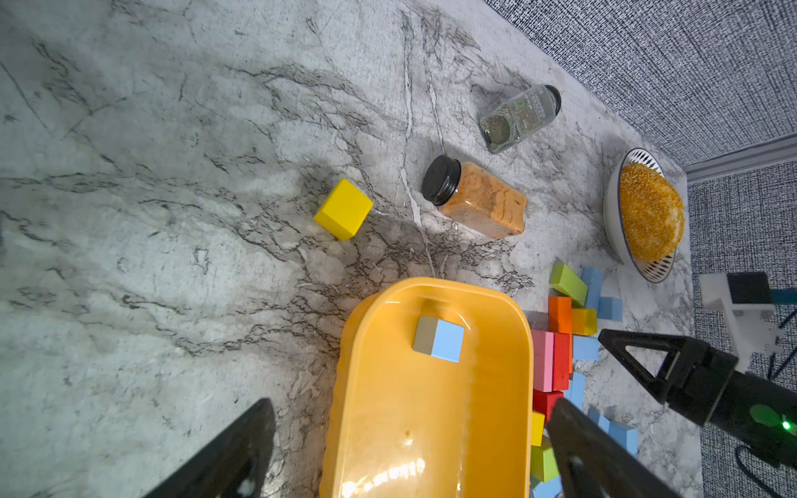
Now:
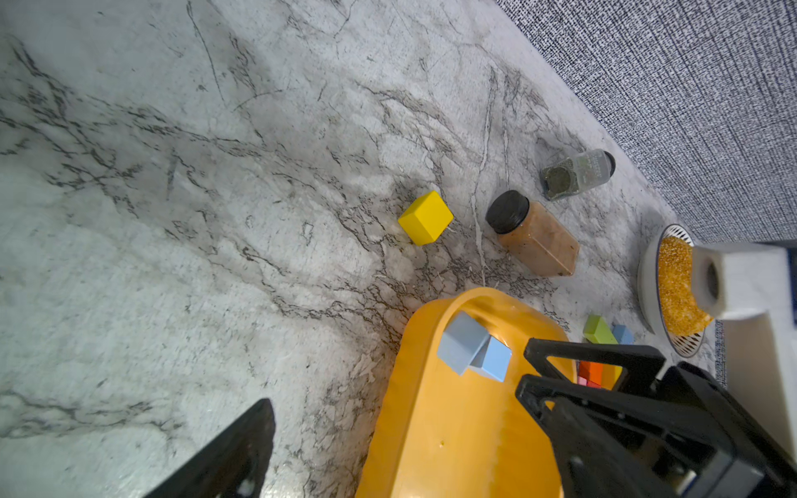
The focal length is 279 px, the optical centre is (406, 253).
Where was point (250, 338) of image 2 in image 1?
[158, 391]
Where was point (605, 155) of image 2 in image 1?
[548, 89]
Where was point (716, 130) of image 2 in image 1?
[670, 34]
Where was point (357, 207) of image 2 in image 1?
[259, 216]
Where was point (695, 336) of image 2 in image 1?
[666, 259]
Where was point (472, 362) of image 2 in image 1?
[421, 350]
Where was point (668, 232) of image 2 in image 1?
[629, 158]
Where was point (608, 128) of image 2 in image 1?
[556, 55]
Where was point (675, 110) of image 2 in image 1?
[623, 20]
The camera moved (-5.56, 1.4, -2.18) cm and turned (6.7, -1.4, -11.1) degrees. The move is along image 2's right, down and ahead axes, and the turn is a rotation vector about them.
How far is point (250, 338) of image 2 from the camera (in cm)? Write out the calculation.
Same point in image 1: (158, 391)
Lens distortion: small, but non-square pixels can throw off triangulation
Estimated depth ≈ 18.2 cm
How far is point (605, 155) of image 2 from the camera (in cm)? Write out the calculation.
Same point in image 1: (548, 89)
Lens distortion: small, but non-square pixels can throw off triangulation
Estimated depth ≈ 35.4 cm
